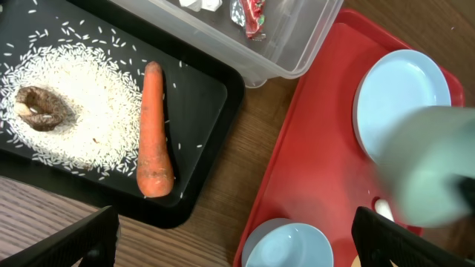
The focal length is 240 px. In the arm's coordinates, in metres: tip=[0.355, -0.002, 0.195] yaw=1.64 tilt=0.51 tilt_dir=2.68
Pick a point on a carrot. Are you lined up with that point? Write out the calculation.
Carrot: at (154, 167)
Spot straight below the gripper: (190, 157)
Offset right in the picture ~ -0.039 m
Offset up in the picture ~ -0.005 m
Picture right, in the arm's axes = (cos(yaw), sin(yaw)) = (cos(1.64), sin(1.64)) = (-0.069, 0.998)
Picture up, in the arm's axes = (-sin(yaw), cos(yaw)) = (-0.998, -0.069)
Move = offset right * picture right + offset up * picture up = -0.039 * (-0.069, 0.998) + (-0.005) * (-0.998, -0.069) = (0.008, -0.039) m
Target = tip + move = (0.355, -0.002) + (0.008, -0.039) = (0.363, -0.041) m
Length of the move = sqrt(0.008**2 + (-0.039)**2) = 0.040 m
Lined up (within 0.02 m)? 0.040 >= 0.02, so no
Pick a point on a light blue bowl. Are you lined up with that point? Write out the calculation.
Light blue bowl: at (286, 243)
Spot straight below the gripper: (190, 157)
Offset right in the picture ~ 0.130 m
Offset up in the picture ~ -0.121 m
Picture right, in the arm's axes = (cos(yaw), sin(yaw)) = (cos(1.64), sin(1.64)) = (-0.069, 0.998)
Picture up, in the arm's axes = (-sin(yaw), cos(yaw)) = (-0.998, -0.069)
Move = offset right * picture right + offset up * picture up = 0.130 * (-0.069, 0.998) + (-0.121) * (-0.998, -0.069) = (0.112, 0.138) m
Target = tip + move = (0.355, -0.002) + (0.112, 0.138) = (0.467, 0.136) m
Length of the move = sqrt(0.112**2 + 0.138**2) = 0.178 m
Lined up (within 0.02 m)? 0.178 >= 0.02, so no
